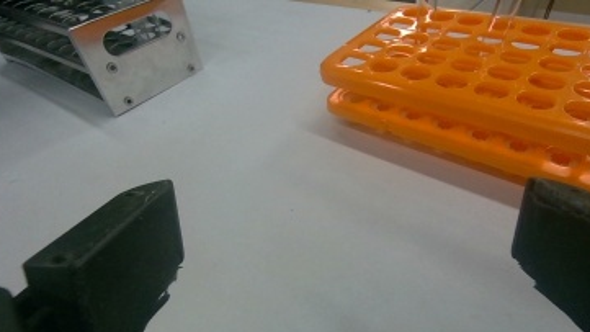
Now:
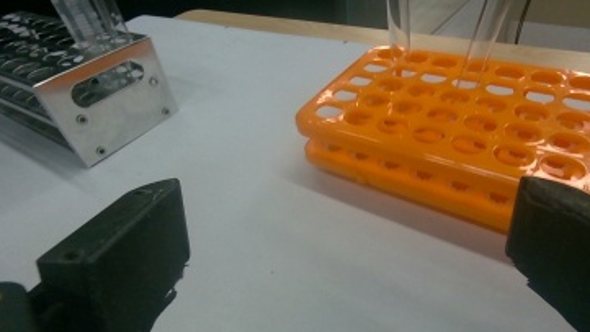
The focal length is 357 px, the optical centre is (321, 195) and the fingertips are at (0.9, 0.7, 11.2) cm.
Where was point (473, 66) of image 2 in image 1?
[498, 24]
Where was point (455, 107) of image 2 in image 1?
[479, 59]
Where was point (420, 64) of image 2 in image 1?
[446, 22]
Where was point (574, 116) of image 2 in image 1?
out of view
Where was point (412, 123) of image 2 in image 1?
[436, 72]
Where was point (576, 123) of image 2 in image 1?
out of view
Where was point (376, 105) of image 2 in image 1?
[400, 56]
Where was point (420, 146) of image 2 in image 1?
[443, 91]
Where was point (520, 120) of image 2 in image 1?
[545, 71]
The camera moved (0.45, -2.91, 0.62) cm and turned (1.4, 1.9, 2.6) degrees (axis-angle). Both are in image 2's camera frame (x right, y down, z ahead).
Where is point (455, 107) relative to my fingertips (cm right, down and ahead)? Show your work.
Same point in image 1: (479, 59)
Lens distortion: small
Without the rotation = (479, 59) rotated by (-1.4, -1.9, -2.6) degrees = (458, 64)
Shift in y = 64 - 107 = -43 px
Pixels from centre = 64 - 195 = -131 px
Depth = (focal length * move down - pixels from centre * move ahead) / shift = (357 * (-2.91) - (-131) * 0.62) / (-43) = (-1038.87 - (-81.22)) / (-43) = -957.65 / (-43) = 22.3 cm
Right of the camera = (x - centre x) * depth / focal length = (455 - 321) * 22.3 / 357 = 8.4 cm
Down from the camera = (y - centre y) * depth / focal length = (107 - 195) * 22.3 / 357 = -5.5 cm
Offset = (right, down, depth) - fingertips = (8.4, -5.5, 22.3) - (0.9, 0.7, 11.2) = (7.5, -6.2, 11.1) cm
If I closed now, would that point be between the fingertips? no
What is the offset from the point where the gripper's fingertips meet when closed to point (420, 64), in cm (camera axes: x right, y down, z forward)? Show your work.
Same point in image 1: (446, 22)
Lens distortion: small
Without the rotation = (446, 22) rotated by (-1.4, -1.9, -2.6) degrees = (424, 29)
Shift in y = 29 - 64 = -35 px
Pixels from centre = 29 - 195 = -166 px
Depth = (focal length * move down - pixels from centre * move ahead) / shift = (357 * (-2.91) - (-166) * 0.62) / (-35) = (-1038.87 - (-102.92)) / (-35) = -935.95 / (-35) = 26.7 cm
Right of the camera = (x - centre x) * depth / focal length = (420 - 321) * 26.7 / 357 = 7.4 cm
Down from the camera = (y - centre y) * depth / focal length = (64 - 195) * 26.7 / 357 = -9.8 cm
Offset = (right, down, depth) - fingertips = (7.4, -9.8, 26.7) - (0.9, 0.7, 11.2) = (6.5, -10.5, 15.5) cm
If I closed now, would that point be between the fingertips? no
